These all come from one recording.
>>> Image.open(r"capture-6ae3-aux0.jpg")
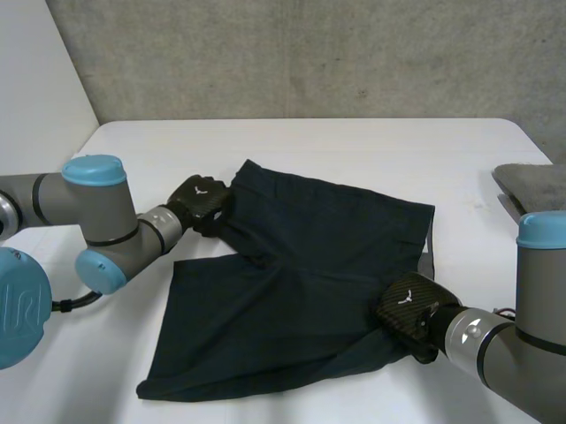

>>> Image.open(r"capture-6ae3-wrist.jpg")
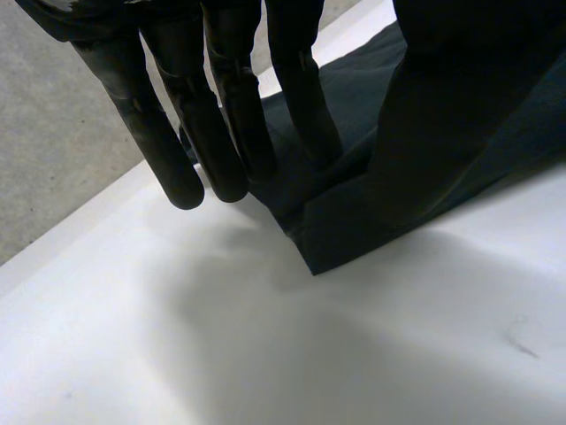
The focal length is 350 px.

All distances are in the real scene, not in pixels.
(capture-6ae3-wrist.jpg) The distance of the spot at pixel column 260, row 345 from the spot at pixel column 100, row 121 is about forty-eight centimetres.
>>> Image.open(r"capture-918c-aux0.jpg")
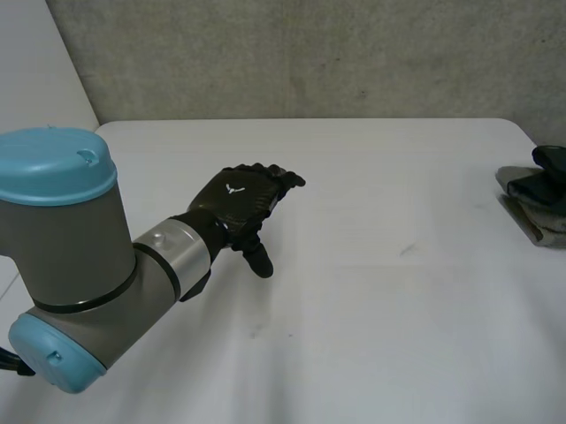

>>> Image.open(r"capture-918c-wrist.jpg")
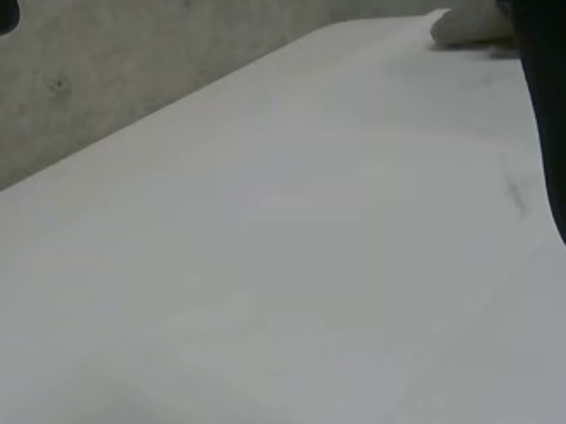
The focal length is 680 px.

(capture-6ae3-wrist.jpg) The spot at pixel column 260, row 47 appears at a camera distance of sixty-four centimetres.
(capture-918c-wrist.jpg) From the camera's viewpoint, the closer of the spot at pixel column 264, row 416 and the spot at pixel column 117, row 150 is the spot at pixel column 264, row 416.
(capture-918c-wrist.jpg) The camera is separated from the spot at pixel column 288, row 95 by seventy-one centimetres.
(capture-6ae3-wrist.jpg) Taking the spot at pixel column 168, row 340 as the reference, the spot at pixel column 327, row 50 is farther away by thirty-three centimetres.
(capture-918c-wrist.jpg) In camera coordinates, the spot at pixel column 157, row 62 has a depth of eighty-one centimetres.
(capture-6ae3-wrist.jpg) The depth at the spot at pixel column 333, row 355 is ten centimetres.
